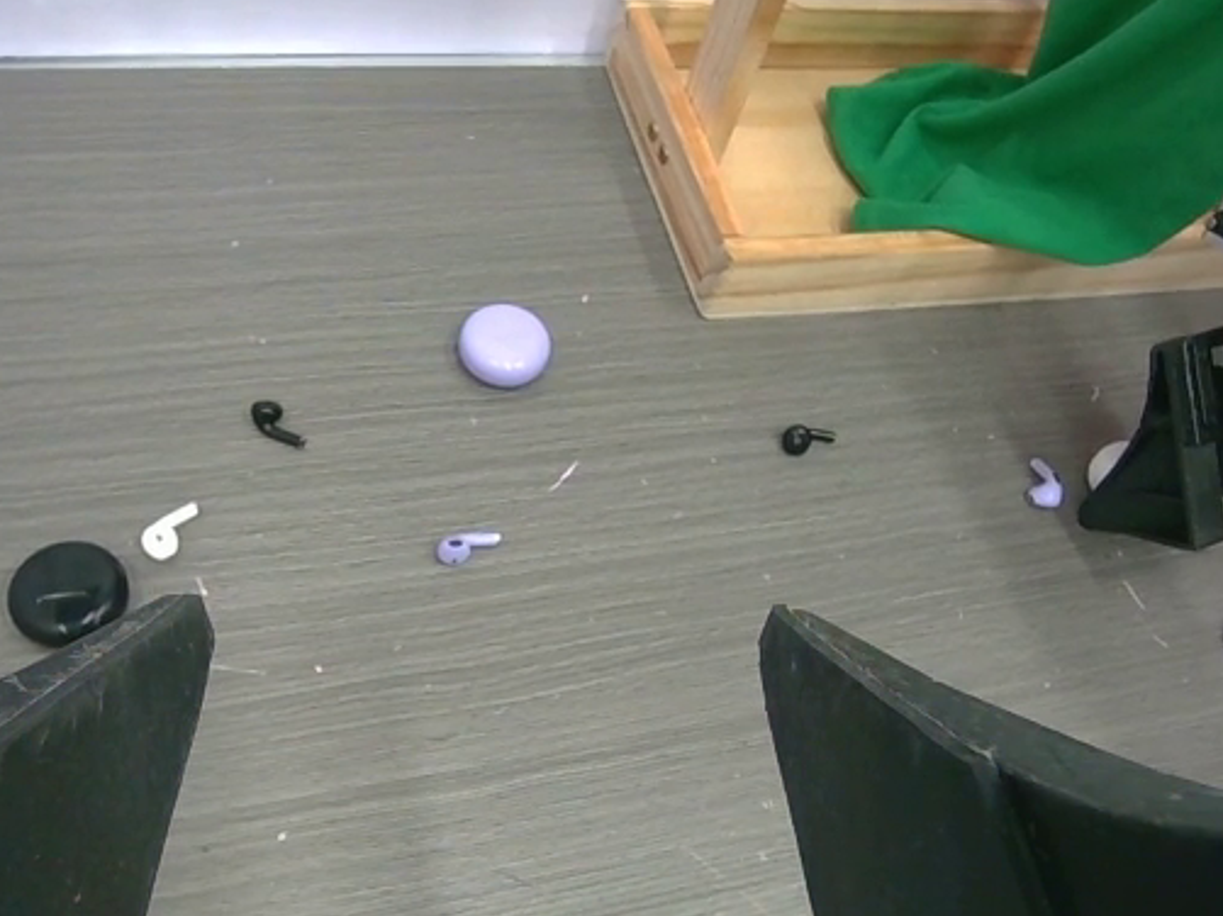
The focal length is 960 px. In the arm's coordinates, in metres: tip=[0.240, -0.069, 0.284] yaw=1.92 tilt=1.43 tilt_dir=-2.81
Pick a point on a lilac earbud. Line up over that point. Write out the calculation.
Lilac earbud: pixel (454, 549)
Where the gripper would land: (397, 903)
Gap right in the image ≈ 0.017 m
Gap up in the image ≈ 0.155 m
Image right, in the arm's axes = (cos(yaw), sin(yaw)) = (cos(1.92), sin(1.92)) = (-0.342, 0.940)
Image up, in the arm's axes = (-sin(yaw), cos(yaw)) = (-0.940, -0.342)
Move = gap right · image right + gap up · image up = 0.017 · (-0.342, 0.940) + 0.155 · (-0.940, -0.342) = (-0.152, -0.037) m
New position = tip + move = (0.240, -0.069) + (-0.152, -0.037) = (0.088, -0.106) m
Length of the move = √((-0.152)² + (-0.037)²) = 0.156 m
Already lined up (within 0.02 m)? 0.156 ≥ 0.02, so no
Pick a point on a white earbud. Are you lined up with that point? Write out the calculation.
White earbud: pixel (162, 542)
Where the gripper would land: (397, 903)
Gap right in the image ≈ -0.117 m
Gap up in the image ≈ 0.150 m
Image right, in the arm's axes = (cos(yaw), sin(yaw)) = (cos(1.92), sin(1.92)) = (-0.342, 0.940)
Image up, in the arm's axes = (-sin(yaw), cos(yaw)) = (-0.940, -0.342)
Move = gap right · image right + gap up · image up = -0.117 · (-0.342, 0.940) + 0.150 · (-0.940, -0.342) = (-0.101, -0.161) m
New position = tip + move = (0.240, -0.069) + (-0.101, -0.161) = (0.139, -0.230) m
Length of the move = √((-0.101)² + (-0.161)²) = 0.190 m
Lined up (within 0.02 m)? 0.190 ≥ 0.02, so no
